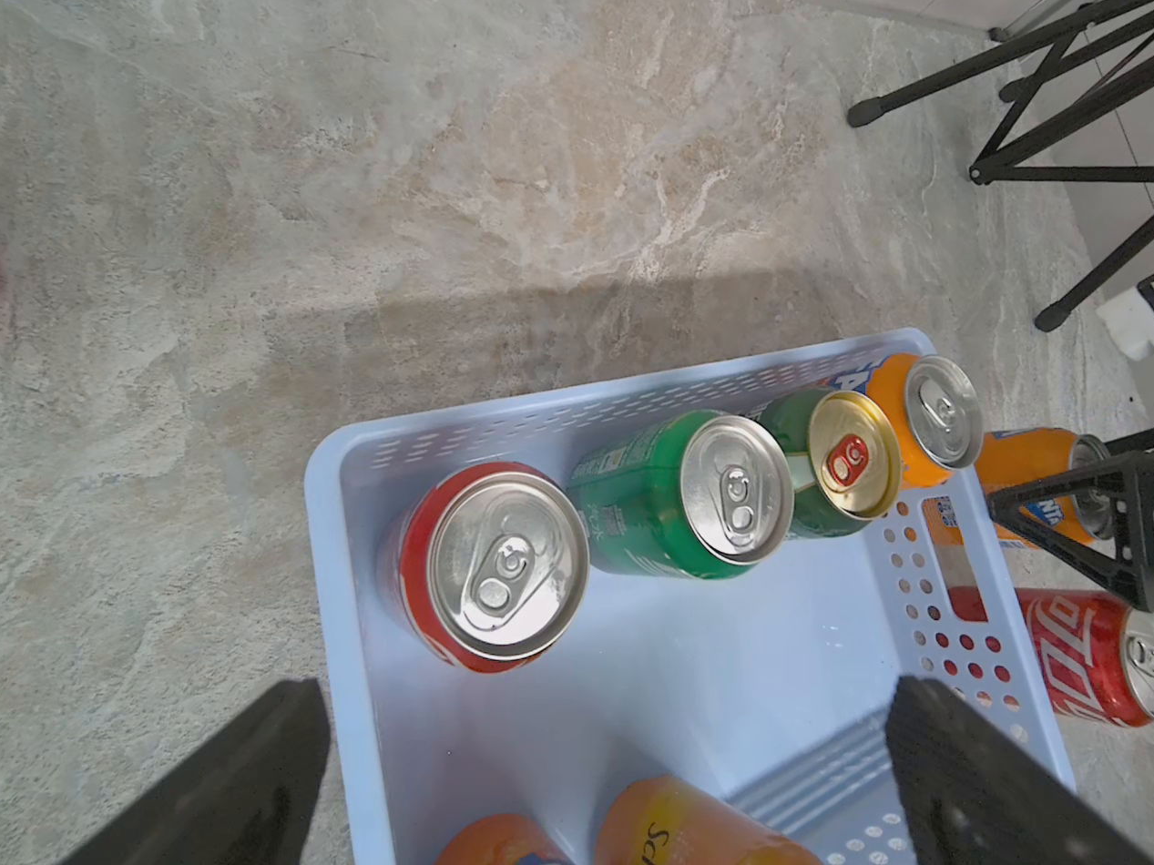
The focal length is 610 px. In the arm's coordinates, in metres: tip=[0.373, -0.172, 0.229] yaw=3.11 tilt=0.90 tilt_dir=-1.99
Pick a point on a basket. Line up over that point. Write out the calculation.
Basket: pixel (705, 680)
Where the gripper would land: (464, 645)
Gap right in the picture: about 0.156 m
Gap up in the picture: about -0.029 m
Picture right, in the arm's axes = (cos(yaw), sin(yaw)) = (cos(3.11), sin(3.11)) = (-1.000, 0.032)
Picture up, in the arm's axes = (-sin(yaw), cos(yaw)) = (-0.032, -1.000)
Move = gap right * picture right + gap up * picture up = 0.156 * (-1.000, 0.032) + (-0.029) * (-0.032, -1.000) = (-0.155, 0.034) m
Target = tip + move = (0.373, -0.172) + (-0.155, 0.034) = (0.218, -0.138) m
Distance to move = sqrt((-0.155)^2 + 0.034^2) = 0.159 m
Lined up before the move (within 0.02 m)? 0.159 >= 0.02, so no
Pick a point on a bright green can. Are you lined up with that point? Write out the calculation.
Bright green can: pixel (680, 498)
Where the gripper would land: (464, 645)
Gap right in the picture: about 0.076 m
Gap up in the picture: about 0.043 m
Picture right, in the arm's axes = (cos(yaw), sin(yaw)) = (cos(3.11), sin(3.11)) = (-1.000, 0.032)
Picture up, in the arm's axes = (-sin(yaw), cos(yaw)) = (-0.032, -1.000)
Move = gap right * picture right + gap up * picture up = 0.076 * (-1.000, 0.032) + 0.043 * (-0.032, -1.000) = (-0.077, -0.041) m
Target = tip + move = (0.373, -0.172) + (-0.077, -0.041) = (0.296, -0.213) m
Distance to move = sqrt((-0.077)^2 + (-0.041)^2) = 0.087 m
Lined up (within 0.02 m)? 0.087 >= 0.02, so no
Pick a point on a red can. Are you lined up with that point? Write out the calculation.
Red can: pixel (1106, 646)
Where the gripper would land: (464, 645)
Gap right in the picture: about 0.330 m
Gap up in the picture: about -0.012 m
Picture right, in the arm's axes = (cos(yaw), sin(yaw)) = (cos(3.11), sin(3.11)) = (-1.000, 0.032)
Picture up, in the arm's axes = (-sin(yaw), cos(yaw)) = (-0.032, -1.000)
Move = gap right * picture right + gap up * picture up = 0.330 * (-1.000, 0.032) + (-0.012) * (-0.032, -1.000) = (-0.330, 0.023) m
Target = tip + move = (0.373, -0.172) + (-0.330, 0.023) = (0.043, -0.149) m
Distance to move = sqrt((-0.330)^2 + 0.023^2) = 0.331 m
Lined up (within 0.02 m)? 0.331 >= 0.02, so no
